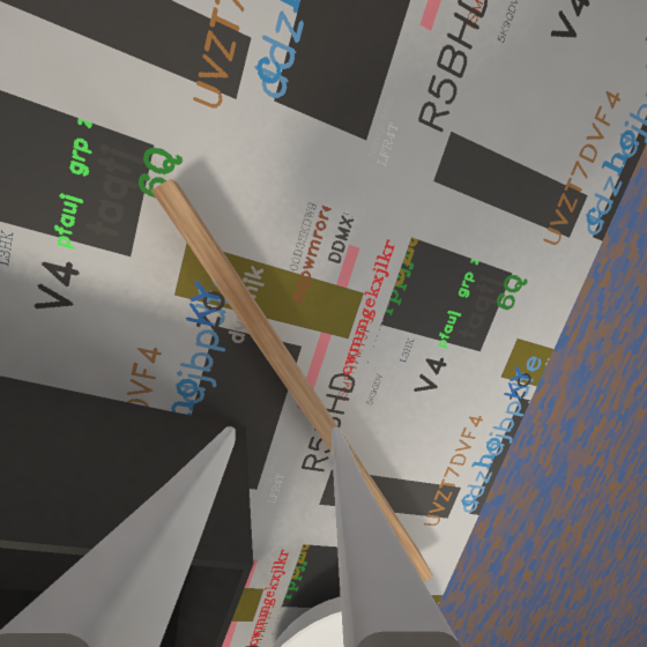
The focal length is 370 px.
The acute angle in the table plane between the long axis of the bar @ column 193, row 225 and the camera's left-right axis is 60 deg.
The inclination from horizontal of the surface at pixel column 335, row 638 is 0 deg.
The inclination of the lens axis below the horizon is 70 deg.
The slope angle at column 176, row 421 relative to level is 90 deg.
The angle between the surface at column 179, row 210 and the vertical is 90 deg.
